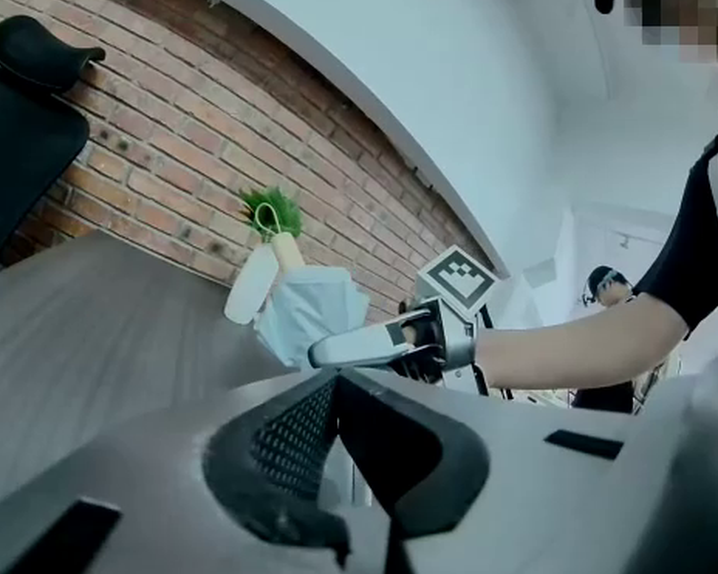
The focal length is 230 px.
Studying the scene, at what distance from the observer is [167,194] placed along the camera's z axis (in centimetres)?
45.5

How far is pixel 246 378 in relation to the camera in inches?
13.12

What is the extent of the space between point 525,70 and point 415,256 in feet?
4.736

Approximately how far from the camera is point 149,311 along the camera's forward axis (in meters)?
0.306

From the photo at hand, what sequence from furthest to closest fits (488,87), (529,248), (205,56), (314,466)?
1. (529,248)
2. (488,87)
3. (205,56)
4. (314,466)

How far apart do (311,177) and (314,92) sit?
274 millimetres

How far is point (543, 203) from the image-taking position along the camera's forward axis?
1.380 m

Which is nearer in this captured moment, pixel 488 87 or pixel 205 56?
pixel 205 56

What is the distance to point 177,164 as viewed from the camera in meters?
0.442

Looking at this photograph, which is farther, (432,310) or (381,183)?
(381,183)

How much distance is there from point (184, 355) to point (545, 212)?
1.983 m

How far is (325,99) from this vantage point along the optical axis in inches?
23.10

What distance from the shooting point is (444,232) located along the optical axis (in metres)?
1.118

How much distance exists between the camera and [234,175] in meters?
0.535

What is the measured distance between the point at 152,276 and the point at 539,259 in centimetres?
188.1

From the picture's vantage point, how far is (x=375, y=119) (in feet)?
2.102

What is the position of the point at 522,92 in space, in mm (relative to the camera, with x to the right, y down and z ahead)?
(1011, -1112, 962)

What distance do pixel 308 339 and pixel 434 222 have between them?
0.996 metres

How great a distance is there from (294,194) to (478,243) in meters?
1.056

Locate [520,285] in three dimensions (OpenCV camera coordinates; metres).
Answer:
(1.100, 0.014, 1.449)

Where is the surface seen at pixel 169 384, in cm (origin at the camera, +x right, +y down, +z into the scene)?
(-22.4, 12.6, 22.5)

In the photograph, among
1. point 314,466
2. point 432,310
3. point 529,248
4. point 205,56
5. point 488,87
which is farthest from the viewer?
point 529,248

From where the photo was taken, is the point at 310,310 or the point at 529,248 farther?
the point at 529,248
